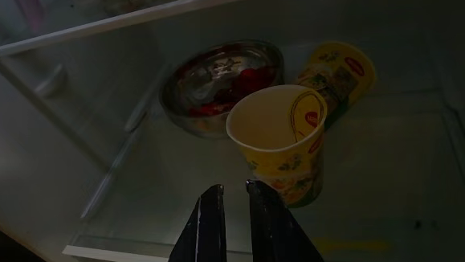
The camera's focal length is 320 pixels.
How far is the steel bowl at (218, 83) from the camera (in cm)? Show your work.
True size ≈ 17.1 cm
Endpoints: (174, 122), (265, 43)
Size in pixels = √((265 − 174)² + (122 − 43)²) = 121 px
Depth = focal length × true size ÷ size in pixels = 320 × 17.1 ÷ 121 = 45.2 cm
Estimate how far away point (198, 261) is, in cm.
7.2
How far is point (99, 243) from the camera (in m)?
0.406
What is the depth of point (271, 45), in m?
0.443
